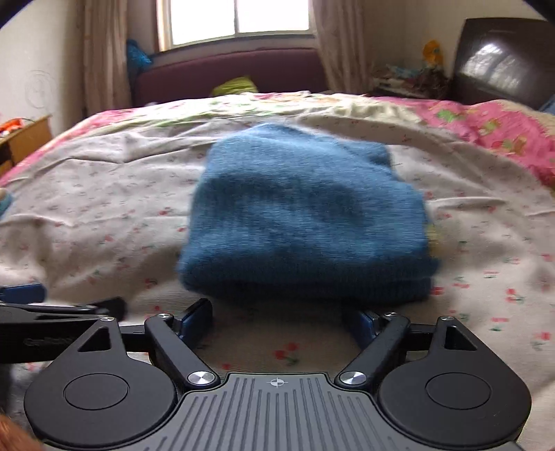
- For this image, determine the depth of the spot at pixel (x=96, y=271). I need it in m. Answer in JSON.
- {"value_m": 0.179}
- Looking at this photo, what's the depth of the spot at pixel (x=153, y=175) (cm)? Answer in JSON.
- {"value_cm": 30.3}
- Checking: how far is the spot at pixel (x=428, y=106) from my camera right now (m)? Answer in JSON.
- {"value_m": 0.719}
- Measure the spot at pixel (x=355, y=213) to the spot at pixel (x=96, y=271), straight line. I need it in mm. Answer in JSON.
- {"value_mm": 206}
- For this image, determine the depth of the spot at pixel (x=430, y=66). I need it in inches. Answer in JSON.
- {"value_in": 47.4}
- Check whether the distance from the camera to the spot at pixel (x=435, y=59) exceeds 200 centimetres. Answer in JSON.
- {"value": false}
